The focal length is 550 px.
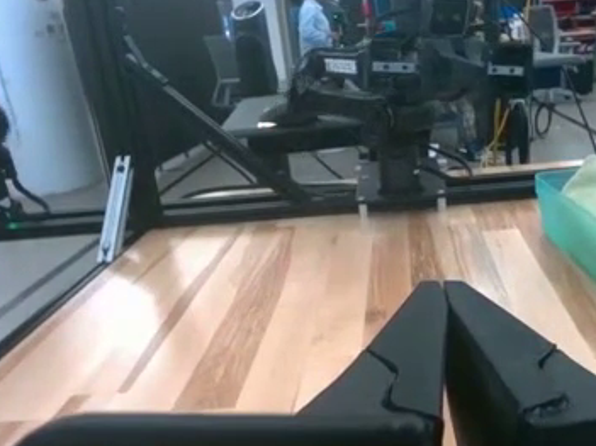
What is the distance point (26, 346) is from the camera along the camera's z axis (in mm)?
542

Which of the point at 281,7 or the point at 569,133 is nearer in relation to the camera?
the point at 569,133

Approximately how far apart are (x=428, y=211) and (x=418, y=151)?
8.2 centimetres

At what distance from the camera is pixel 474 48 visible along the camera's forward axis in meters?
0.542

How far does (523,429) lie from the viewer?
6.0 centimetres

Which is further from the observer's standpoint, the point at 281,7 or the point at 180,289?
the point at 281,7

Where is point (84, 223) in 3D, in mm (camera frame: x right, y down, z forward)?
(-296, -1, 834)

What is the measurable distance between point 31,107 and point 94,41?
3663 millimetres

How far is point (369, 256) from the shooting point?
61.1 cm

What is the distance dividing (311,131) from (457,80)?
58.5cm

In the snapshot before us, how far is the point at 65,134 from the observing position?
419.6cm

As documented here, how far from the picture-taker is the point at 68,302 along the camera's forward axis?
61.7cm

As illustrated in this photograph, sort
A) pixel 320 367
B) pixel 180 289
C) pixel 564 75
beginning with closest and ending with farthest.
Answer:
1. pixel 320 367
2. pixel 180 289
3. pixel 564 75

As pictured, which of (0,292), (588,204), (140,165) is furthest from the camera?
(140,165)

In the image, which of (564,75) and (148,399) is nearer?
(148,399)

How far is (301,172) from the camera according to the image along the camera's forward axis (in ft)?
3.721

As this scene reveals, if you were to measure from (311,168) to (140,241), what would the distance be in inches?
17.55

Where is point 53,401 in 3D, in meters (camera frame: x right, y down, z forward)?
(-0.181, 0.134, 0.452)

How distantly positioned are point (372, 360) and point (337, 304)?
455 millimetres

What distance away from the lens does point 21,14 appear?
3885mm

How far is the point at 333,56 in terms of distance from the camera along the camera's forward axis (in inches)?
31.51

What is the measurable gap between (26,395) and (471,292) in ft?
1.487

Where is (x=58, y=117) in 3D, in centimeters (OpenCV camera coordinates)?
(-164.7, -74.2, 414.7)
